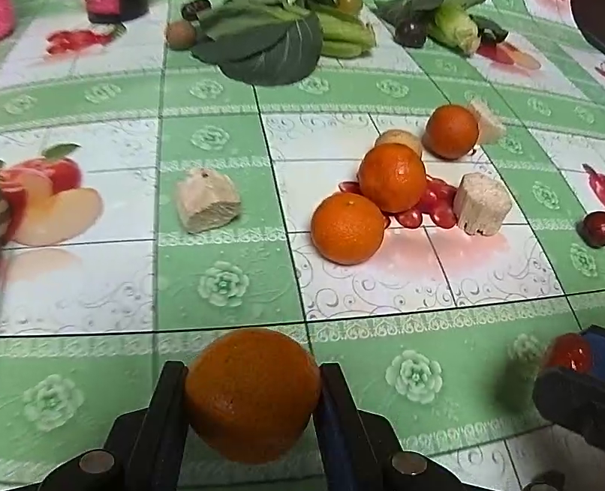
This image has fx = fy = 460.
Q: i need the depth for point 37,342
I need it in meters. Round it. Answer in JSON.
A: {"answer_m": 0.15}
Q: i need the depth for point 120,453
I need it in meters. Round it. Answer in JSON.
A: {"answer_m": 0.08}
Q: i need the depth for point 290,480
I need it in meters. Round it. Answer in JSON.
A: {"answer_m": 0.14}
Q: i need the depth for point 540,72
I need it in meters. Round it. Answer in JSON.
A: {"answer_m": 0.39}
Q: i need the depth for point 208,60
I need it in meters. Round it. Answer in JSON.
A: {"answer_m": 0.30}
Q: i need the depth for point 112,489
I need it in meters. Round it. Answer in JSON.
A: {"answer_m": 0.07}
